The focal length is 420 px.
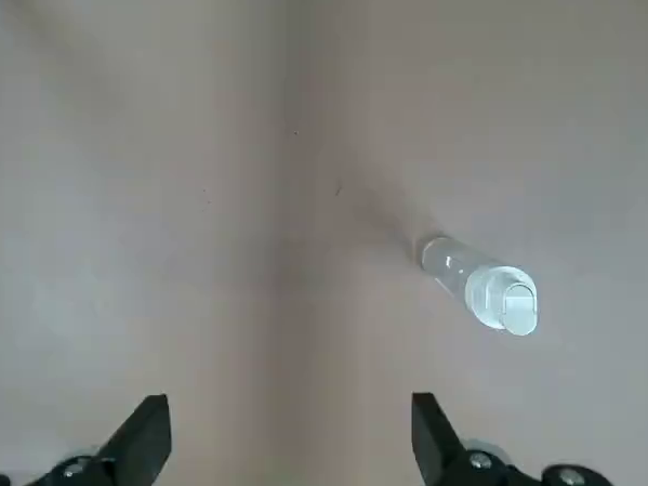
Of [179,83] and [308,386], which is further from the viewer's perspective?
[308,386]

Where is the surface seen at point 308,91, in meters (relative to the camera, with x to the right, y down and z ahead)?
(-0.021, -0.208, 0.578)

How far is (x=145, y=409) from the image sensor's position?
13.4 centimetres

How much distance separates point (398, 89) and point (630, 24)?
309mm

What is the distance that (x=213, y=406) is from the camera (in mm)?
644

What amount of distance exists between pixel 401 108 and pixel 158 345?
499mm

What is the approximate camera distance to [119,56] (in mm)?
577

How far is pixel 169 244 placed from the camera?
0.611m

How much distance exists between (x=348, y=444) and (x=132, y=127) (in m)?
0.574

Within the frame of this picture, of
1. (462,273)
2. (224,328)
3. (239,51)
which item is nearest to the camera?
(462,273)

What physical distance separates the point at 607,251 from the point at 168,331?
0.653 meters

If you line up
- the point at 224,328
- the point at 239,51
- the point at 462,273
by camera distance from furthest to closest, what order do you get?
the point at 224,328 → the point at 239,51 → the point at 462,273

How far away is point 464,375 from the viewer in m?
0.628

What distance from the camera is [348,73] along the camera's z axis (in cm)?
57.3

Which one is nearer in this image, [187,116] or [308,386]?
[187,116]

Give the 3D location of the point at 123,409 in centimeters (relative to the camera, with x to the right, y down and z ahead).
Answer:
(-31.6, 26.4, 64.8)

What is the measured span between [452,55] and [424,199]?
195 mm

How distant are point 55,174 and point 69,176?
0.069 feet

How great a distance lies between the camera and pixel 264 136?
587 mm

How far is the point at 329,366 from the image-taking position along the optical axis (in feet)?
2.071

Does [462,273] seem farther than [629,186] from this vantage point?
No

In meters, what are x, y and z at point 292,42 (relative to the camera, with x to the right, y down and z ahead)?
(-0.043, -0.271, 0.569)

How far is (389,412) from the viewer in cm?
63.9
